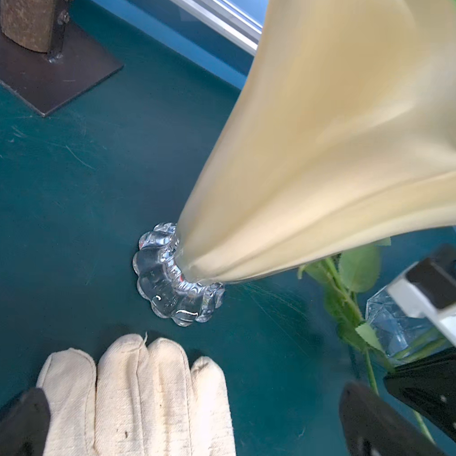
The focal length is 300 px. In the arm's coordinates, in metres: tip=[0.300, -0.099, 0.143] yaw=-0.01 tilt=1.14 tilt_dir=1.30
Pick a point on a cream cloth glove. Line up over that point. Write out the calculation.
Cream cloth glove: at (143, 402)
Where the gripper would land: (97, 408)
Gap right in the image ≈ 0.029 m
Gap up in the image ≈ 0.004 m
Image right, in the arm's axes = (cos(yaw), sin(yaw)) = (cos(-0.01), sin(-0.01)) = (1.000, -0.010)
Image up, in the arm's axes = (-sin(yaw), cos(yaw)) = (0.010, 1.000)
Move = gap right · image right + gap up · image up = 0.029 · (1.000, -0.010) + 0.004 · (0.010, 1.000) = (0.029, 0.004) m
Target = tip + move = (0.300, -0.099) + (0.029, 0.004) = (0.329, -0.095) m
Length of the move = √(0.029² + 0.004²) = 0.029 m
Lined up before moving (within 0.02 m)? 0.029 ≥ 0.02, so no
